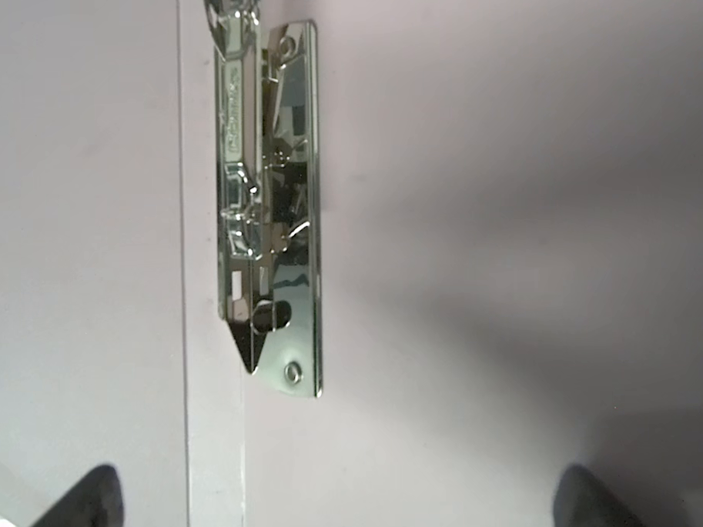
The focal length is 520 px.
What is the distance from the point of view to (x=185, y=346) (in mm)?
187

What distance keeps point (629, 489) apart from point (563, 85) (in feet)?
0.237

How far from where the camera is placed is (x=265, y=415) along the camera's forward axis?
16.5cm

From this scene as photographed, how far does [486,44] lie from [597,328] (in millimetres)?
58

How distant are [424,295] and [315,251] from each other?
0.034 m

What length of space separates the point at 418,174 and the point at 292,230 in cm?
4.2

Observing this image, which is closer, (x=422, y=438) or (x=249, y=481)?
(x=422, y=438)

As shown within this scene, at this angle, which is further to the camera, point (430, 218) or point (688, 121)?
point (430, 218)

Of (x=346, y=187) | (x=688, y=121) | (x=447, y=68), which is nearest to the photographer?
(x=688, y=121)

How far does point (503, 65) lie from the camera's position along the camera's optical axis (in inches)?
4.15

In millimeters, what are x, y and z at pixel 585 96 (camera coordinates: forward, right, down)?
(97, 45, -30)

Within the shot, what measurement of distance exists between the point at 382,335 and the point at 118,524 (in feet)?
0.220

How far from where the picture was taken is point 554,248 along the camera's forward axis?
10.5 cm

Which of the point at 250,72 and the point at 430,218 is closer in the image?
the point at 430,218

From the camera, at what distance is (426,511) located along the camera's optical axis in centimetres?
13.2

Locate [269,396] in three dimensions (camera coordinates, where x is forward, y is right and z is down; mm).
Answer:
(162, -25, 37)

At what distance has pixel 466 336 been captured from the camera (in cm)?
12.0

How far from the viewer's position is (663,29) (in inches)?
3.46

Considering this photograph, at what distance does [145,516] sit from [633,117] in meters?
0.210

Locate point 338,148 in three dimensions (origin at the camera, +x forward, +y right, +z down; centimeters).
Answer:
(13.6, -0.4, -2.9)

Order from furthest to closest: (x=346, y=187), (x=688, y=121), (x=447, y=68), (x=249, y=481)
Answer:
1. (x=249, y=481)
2. (x=346, y=187)
3. (x=447, y=68)
4. (x=688, y=121)

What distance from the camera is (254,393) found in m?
0.166

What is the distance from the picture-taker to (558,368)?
10.8 centimetres
